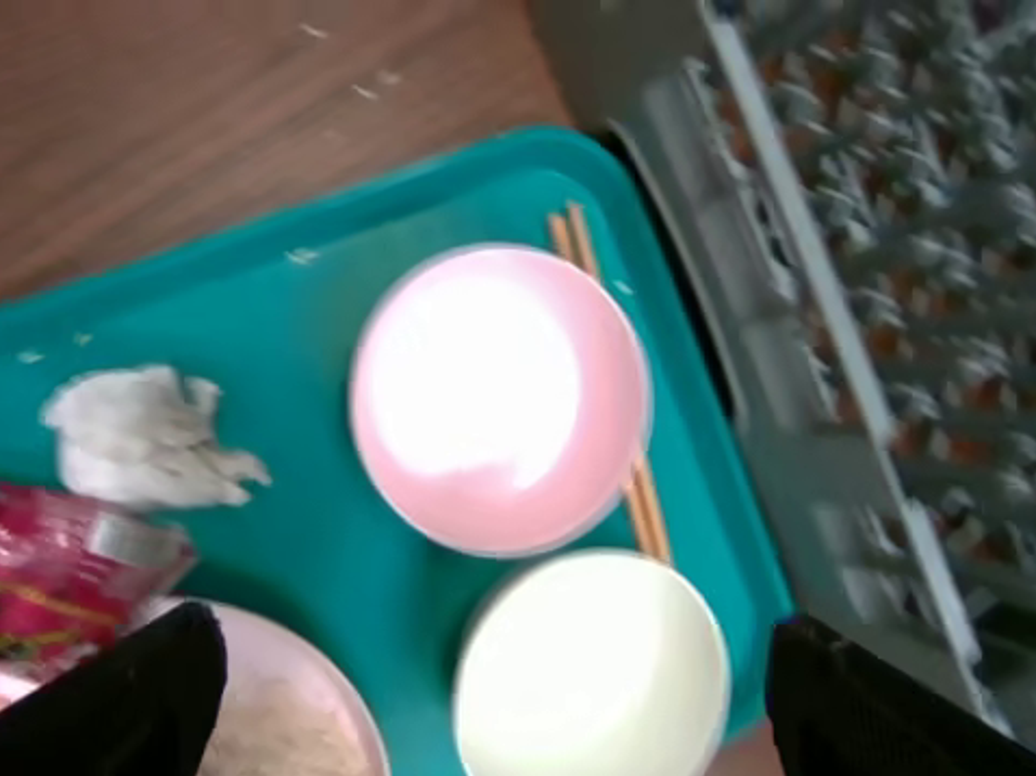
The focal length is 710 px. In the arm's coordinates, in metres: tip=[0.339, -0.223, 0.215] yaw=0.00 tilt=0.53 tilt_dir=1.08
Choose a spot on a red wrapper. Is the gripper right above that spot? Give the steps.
Red wrapper: pixel (16, 571)
Spot straight below the gripper: (370, 486)
Error right in the image ≈ -0.126 m
Error up in the image ≈ -0.032 m
Image right, in the arm's axes = (cos(yaw), sin(yaw)) = (cos(0.00), sin(0.00)) = (1.000, 0.000)
Image up, in the arm's axes = (-sin(yaw), cos(yaw)) = (0.000, 1.000)
Move = error right × image right + error up × image up = -0.126 × (1.000, 0.000) + (-0.032) × (0.000, 1.000) = (-0.126, -0.032) m
Target = tip + move = (0.339, -0.223) + (-0.126, -0.032) = (0.213, -0.255) m
Length of the move = √((-0.126)² + (-0.032)²) = 0.130 m
Lined up (within 0.02 m)? 0.130 ≥ 0.02, so no
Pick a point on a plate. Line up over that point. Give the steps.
Plate: pixel (272, 653)
Spot straight below the gripper: (370, 486)
Error right in the image ≈ -0.036 m
Error up in the image ≈ -0.073 m
Image right, in the arm's axes = (cos(yaw), sin(yaw)) = (cos(0.00), sin(0.00)) = (1.000, 0.000)
Image up, in the arm's axes = (-sin(yaw), cos(yaw)) = (0.000, 1.000)
Move = error right × image right + error up × image up = -0.036 × (1.000, 0.000) + (-0.073) × (0.000, 1.000) = (-0.036, -0.073) m
Target = tip + move = (0.339, -0.223) + (-0.036, -0.073) = (0.303, -0.296) m
Length of the move = √((-0.036)² + (-0.073)²) = 0.081 m
Lined up already (within 0.02 m)? 0.081 ≥ 0.02, so no
